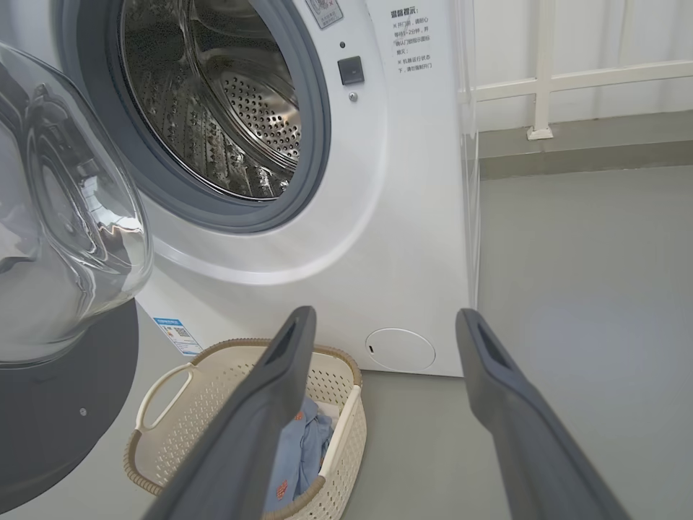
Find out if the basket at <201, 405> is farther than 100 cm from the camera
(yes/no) No
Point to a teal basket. Not visible
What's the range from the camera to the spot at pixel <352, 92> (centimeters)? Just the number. 32.6
